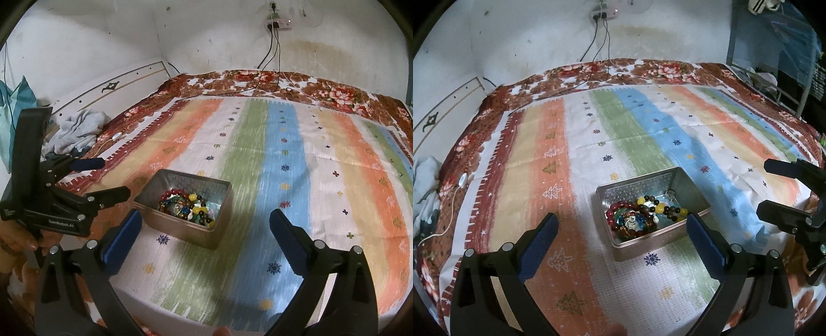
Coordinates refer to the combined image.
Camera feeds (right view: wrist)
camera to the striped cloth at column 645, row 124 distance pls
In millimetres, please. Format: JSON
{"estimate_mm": 467}
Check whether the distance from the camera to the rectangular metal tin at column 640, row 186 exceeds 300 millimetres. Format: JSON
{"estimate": false}
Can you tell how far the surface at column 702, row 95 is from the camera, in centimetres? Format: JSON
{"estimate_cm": 70.2}
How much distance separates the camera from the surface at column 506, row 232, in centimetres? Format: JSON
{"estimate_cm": 21.6}
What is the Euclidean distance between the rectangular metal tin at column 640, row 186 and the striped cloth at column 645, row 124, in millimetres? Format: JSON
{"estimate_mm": 277}
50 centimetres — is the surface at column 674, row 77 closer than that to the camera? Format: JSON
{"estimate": false}
